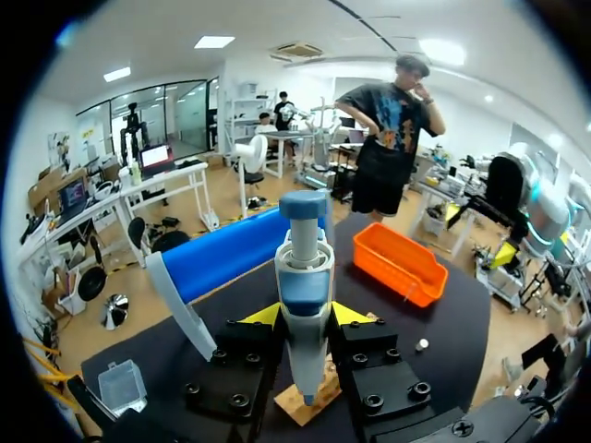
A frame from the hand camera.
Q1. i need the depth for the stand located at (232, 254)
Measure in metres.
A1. approx. 0.238 m

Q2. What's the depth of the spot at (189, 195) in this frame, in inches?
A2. approx. 102.6 in

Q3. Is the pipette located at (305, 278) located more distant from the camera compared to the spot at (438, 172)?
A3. no

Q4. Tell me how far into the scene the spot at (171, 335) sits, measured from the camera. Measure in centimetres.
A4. approx. 32.3 cm

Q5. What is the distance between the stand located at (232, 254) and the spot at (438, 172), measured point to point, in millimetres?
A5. approx. 2559 mm

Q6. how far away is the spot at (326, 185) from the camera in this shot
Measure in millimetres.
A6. approx. 2692 mm

